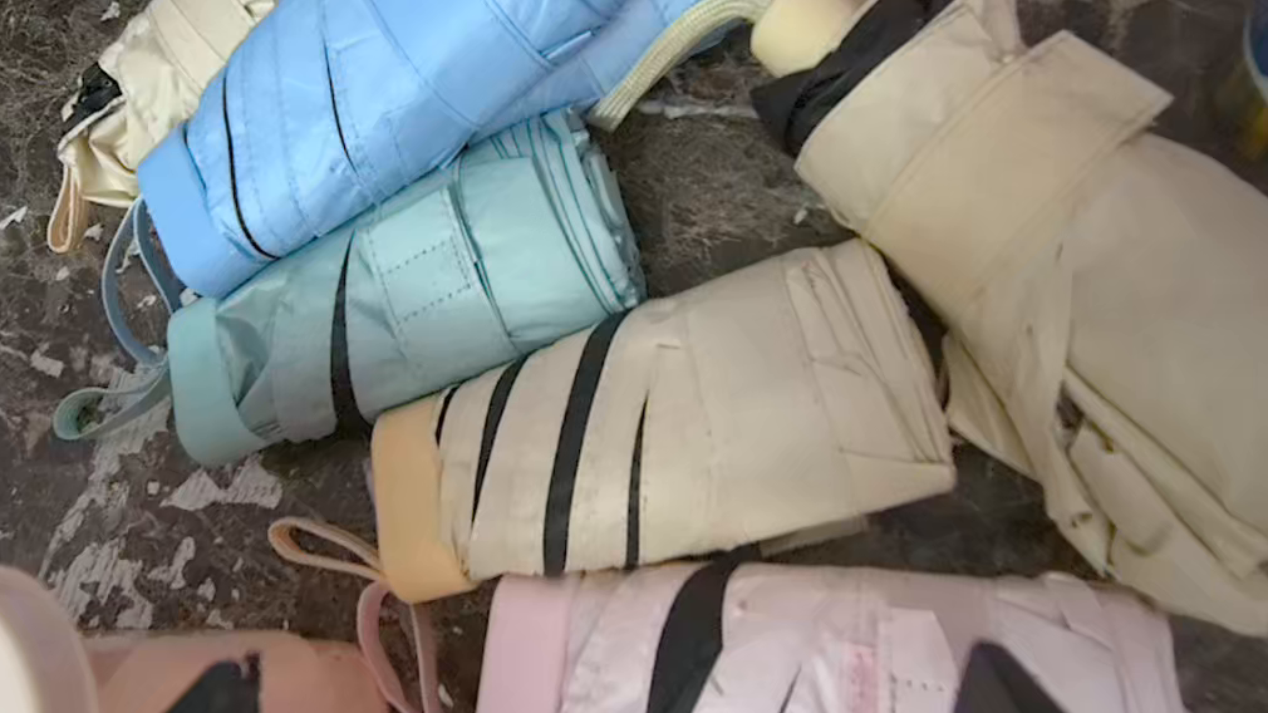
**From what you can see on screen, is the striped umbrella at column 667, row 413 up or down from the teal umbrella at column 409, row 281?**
Down

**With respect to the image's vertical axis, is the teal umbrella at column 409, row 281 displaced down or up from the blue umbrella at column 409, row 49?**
Down

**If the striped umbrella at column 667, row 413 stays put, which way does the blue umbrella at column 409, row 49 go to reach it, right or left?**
Right

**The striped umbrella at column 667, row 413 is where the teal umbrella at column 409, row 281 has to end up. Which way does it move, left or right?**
Right

